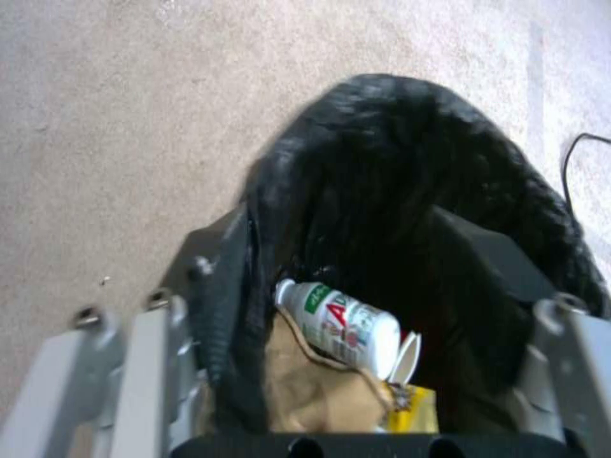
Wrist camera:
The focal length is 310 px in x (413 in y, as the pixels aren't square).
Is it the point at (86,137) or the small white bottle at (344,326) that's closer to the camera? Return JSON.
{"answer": "small white bottle at (344,326)"}
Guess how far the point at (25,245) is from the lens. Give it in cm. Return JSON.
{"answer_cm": 34.7}
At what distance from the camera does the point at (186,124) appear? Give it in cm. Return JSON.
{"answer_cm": 45.5}
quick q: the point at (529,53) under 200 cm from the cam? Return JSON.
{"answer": true}
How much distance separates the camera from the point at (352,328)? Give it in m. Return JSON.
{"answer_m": 0.285}
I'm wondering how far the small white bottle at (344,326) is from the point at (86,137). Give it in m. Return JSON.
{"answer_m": 0.377}
